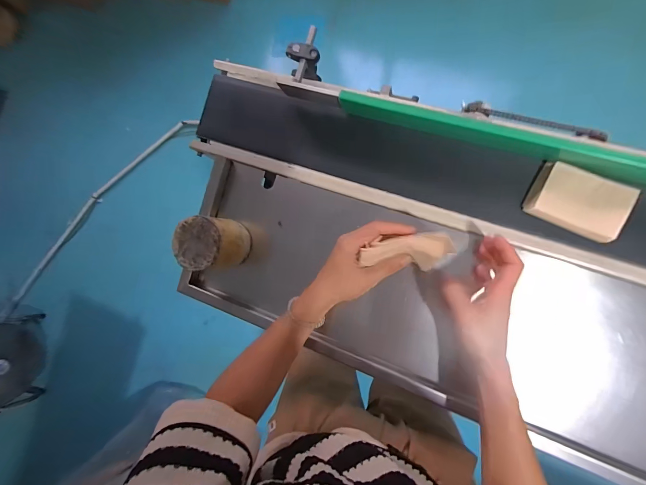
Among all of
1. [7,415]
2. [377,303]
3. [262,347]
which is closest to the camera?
[262,347]

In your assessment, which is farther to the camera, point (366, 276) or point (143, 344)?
point (143, 344)

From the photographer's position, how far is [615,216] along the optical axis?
0.402m

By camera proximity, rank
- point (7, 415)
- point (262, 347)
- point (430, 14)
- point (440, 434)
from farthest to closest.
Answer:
1. point (7, 415)
2. point (430, 14)
3. point (440, 434)
4. point (262, 347)

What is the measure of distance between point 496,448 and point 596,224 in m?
0.301

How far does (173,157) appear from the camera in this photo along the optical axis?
1.585 meters

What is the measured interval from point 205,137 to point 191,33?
143.4 centimetres

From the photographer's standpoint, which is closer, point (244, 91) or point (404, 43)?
point (244, 91)

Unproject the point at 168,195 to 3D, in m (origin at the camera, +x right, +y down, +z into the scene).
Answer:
(-0.833, -0.252, 1.727)

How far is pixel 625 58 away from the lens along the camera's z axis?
95.8 cm

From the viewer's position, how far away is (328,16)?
152.6cm

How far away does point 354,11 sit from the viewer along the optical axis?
4.834 feet

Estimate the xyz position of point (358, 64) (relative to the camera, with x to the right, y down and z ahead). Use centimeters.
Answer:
(17.5, -87.2, 157.3)

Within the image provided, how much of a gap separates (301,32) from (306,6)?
0.356ft

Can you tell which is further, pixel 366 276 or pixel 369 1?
pixel 369 1

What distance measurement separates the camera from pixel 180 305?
163.9 centimetres

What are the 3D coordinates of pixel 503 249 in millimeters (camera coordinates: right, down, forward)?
(225, 9, 400)

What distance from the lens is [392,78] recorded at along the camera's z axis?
1.508m

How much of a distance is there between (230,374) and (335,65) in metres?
1.705

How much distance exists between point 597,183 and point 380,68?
4.453 feet

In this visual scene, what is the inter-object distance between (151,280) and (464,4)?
181.4 centimetres

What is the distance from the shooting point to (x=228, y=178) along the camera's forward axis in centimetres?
55.8

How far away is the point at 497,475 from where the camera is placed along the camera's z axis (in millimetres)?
334
